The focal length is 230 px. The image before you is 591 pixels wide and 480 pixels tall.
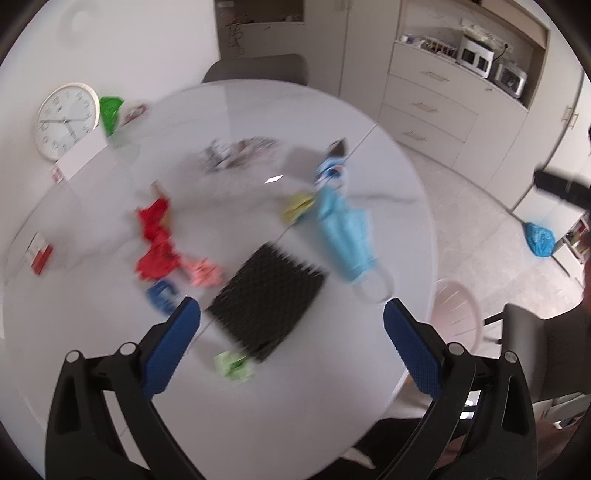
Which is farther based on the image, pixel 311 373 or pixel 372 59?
pixel 372 59

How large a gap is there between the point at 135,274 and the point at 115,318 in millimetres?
78

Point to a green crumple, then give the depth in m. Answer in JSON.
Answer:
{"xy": [235, 366], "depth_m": 0.213}

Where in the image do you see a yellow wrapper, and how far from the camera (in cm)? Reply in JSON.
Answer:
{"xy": [297, 209], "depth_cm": 33.5}

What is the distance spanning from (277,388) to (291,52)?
236.2 centimetres

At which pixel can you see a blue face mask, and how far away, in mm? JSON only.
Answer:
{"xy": [345, 236], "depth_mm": 300}

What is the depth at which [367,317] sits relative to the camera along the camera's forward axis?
0.869 ft

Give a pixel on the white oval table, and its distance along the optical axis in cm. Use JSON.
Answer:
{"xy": [259, 406], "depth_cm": 20.6}

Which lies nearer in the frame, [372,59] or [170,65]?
[170,65]

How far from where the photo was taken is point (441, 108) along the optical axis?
50.17 inches

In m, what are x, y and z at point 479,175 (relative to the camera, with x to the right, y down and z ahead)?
(1.667, -0.581, 1.438)

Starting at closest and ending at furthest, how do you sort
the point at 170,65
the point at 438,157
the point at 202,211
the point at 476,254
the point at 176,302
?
the point at 176,302
the point at 202,211
the point at 170,65
the point at 476,254
the point at 438,157

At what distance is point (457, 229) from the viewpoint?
128.6 centimetres

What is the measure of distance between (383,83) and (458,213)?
3.910 feet

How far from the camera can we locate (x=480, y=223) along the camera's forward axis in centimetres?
132.4

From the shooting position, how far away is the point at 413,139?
165.4 centimetres

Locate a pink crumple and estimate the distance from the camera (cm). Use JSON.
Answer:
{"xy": [203, 273], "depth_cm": 27.8}

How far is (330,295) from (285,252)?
0.086m

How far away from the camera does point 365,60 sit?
52.46 inches

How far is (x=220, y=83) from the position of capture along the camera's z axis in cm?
73.5

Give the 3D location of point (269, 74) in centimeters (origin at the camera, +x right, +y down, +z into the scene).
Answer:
(-9.0, -69.9, 76.6)

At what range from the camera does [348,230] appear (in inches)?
11.84

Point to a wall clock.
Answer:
[67, 120]
